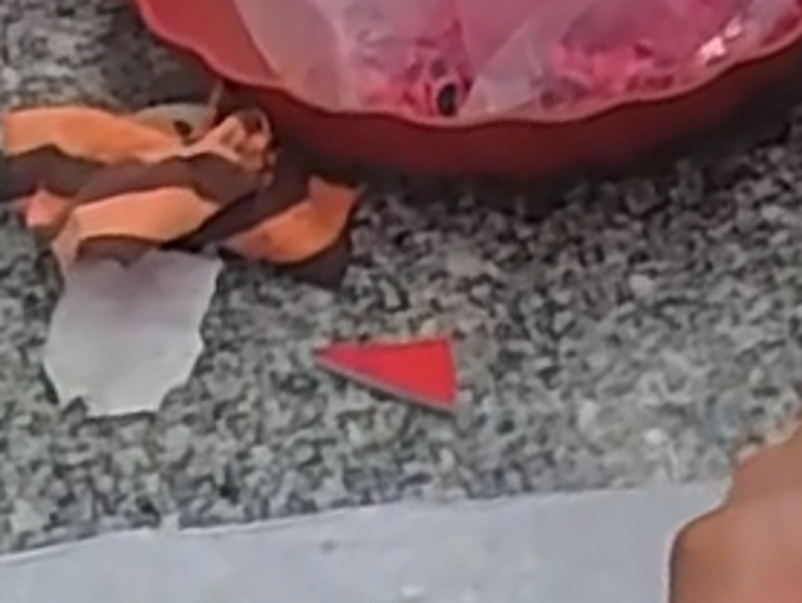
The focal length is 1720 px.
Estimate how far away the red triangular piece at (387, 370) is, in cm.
45.9
